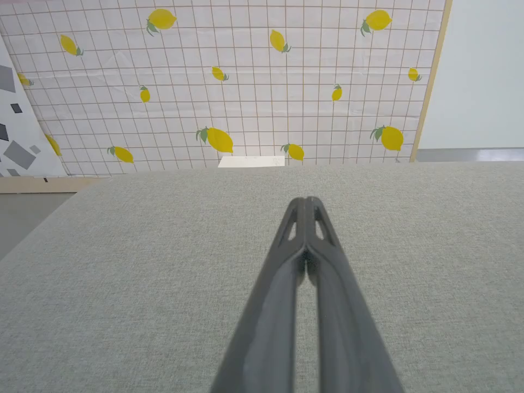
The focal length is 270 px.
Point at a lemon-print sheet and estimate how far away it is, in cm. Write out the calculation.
Location: (173, 83)
Edge pixels: (24, 88), (427, 88)
Span in pixels = 427 - 24 = 403 px
True span ≈ 121.7 cm
Depth = focal length · true span / span in pixels = 270 · 121.7 / 403 = 81.5 cm
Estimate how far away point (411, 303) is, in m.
0.199
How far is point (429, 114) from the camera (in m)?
0.999
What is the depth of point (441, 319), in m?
0.188
